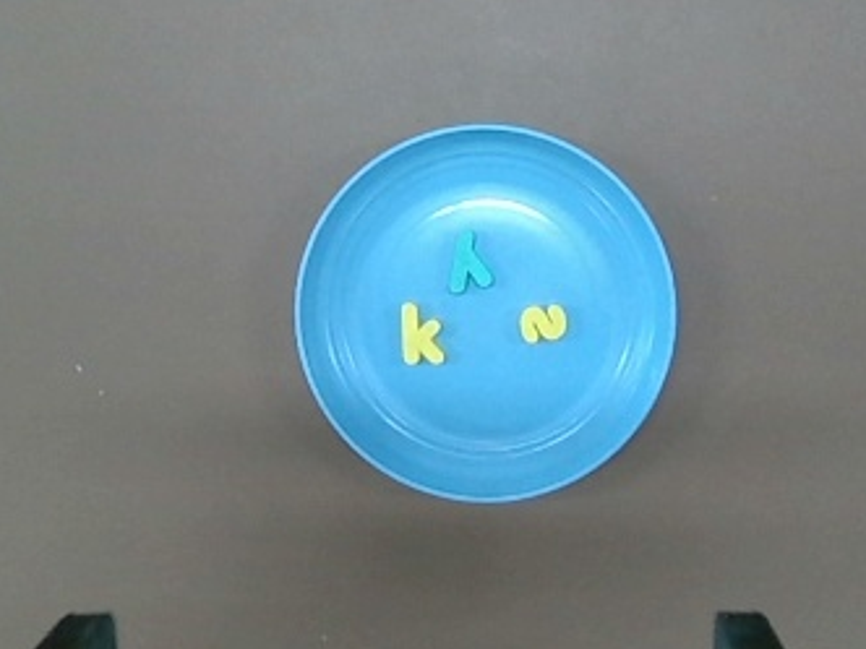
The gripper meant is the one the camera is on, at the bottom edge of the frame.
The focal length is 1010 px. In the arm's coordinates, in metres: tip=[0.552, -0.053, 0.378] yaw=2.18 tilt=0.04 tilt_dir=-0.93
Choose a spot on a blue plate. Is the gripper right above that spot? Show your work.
Blue plate: at (483, 293)
Going straight down, the gripper lands at: (491, 306)
Error right in the picture ≈ -0.004 m
Error up in the picture ≈ 0.006 m
Picture right, in the arm's axes = (cos(yaw), sin(yaw)) = (cos(2.18), sin(2.18)) = (-0.572, 0.820)
Picture up, in the arm's axes = (-sin(yaw), cos(yaw)) = (-0.820, -0.572)
Move = error right * picture right + error up * picture up = -0.004 * (-0.572, 0.820) + 0.006 * (-0.820, -0.572) = (-0.003, -0.007) m
Goal = tip + move = (0.552, -0.053) + (-0.003, -0.007) = (0.549, -0.060) m
Length of the move = sqrt((-0.003)^2 + (-0.007)^2) = 0.008 m
Lined up (within 0.02 m)? 0.008 < 0.02, so yes
